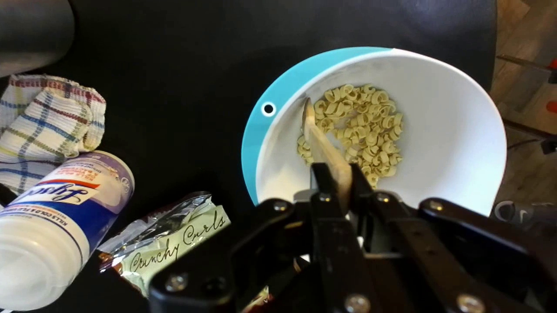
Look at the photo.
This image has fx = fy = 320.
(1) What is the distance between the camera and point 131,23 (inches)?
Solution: Around 16.9 in
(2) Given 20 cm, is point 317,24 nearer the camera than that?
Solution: No
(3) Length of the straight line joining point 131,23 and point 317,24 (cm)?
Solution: Around 25.3 cm
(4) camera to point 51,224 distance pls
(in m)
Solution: Around 0.339 m
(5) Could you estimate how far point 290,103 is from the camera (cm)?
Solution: Around 31.7 cm
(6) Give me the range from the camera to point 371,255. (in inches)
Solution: Around 3.9 in
